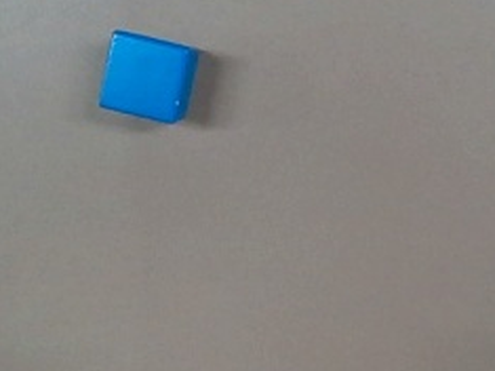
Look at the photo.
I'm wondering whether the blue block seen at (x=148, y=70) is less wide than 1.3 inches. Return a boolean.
False

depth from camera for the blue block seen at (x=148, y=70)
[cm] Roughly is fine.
Around 51 centimeters.

